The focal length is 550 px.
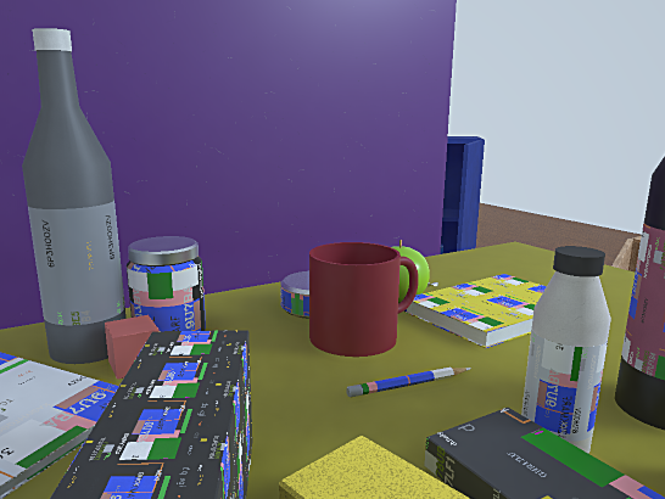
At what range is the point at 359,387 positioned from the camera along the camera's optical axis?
462 mm

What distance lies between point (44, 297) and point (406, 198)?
75.5 centimetres

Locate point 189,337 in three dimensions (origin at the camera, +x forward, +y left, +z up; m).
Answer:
(0.359, 0.095, -0.059)

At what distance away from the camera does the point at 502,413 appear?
40.0 cm

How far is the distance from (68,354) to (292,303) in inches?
9.52

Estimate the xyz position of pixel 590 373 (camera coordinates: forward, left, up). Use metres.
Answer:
(0.371, -0.170, -0.082)

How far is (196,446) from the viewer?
24.4 cm

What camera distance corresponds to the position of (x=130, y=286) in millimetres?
541

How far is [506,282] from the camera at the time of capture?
2.340 feet

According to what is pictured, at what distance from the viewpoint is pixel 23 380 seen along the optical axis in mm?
460

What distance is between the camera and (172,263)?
0.530 m

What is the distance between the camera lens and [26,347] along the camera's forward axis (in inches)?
21.47

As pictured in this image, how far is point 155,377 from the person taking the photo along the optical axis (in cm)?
30.5

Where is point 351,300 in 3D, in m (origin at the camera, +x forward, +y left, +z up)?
(0.523, -0.017, -0.048)
